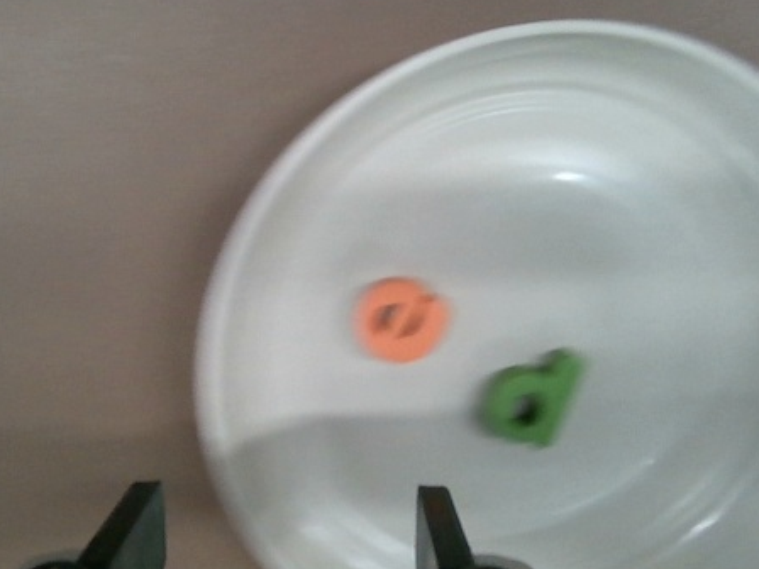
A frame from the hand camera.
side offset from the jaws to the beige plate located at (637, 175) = 4.0 inches right
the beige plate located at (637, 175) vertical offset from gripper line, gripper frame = 3.4 inches up
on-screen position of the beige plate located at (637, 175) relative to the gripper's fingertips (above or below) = above
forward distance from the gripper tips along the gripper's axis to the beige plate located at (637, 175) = 1.7 inches
